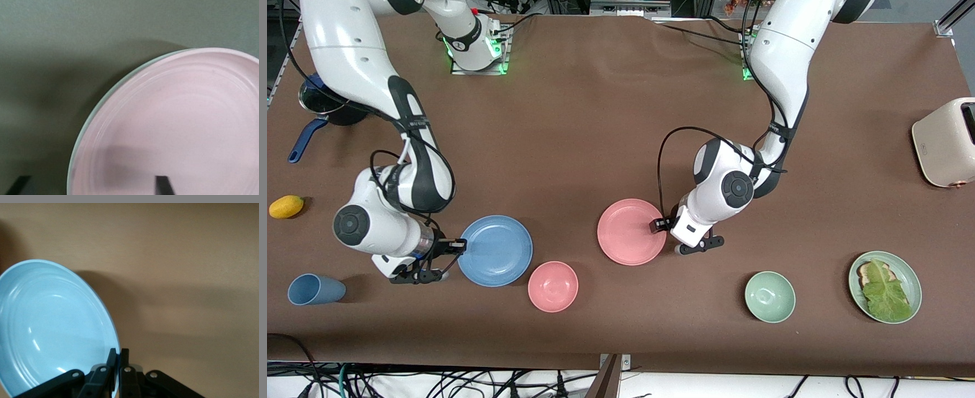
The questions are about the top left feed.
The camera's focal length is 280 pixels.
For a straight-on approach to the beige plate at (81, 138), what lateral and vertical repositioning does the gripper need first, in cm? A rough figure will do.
left 1; up 2

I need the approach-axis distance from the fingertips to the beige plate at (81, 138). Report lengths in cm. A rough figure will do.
4

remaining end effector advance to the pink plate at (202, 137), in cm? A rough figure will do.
8

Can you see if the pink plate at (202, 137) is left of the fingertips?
no

